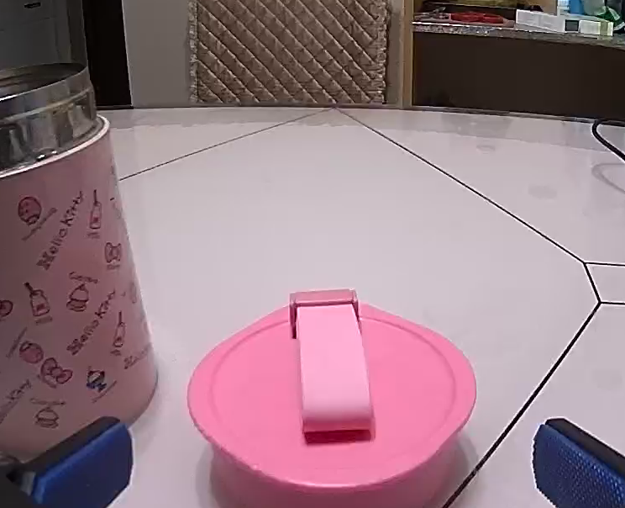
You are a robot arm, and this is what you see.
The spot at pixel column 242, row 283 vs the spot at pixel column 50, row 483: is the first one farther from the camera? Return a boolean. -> true
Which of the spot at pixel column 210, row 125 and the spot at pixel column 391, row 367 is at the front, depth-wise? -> spot at pixel column 391, row 367
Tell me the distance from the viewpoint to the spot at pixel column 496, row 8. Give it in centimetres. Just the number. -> 103.4
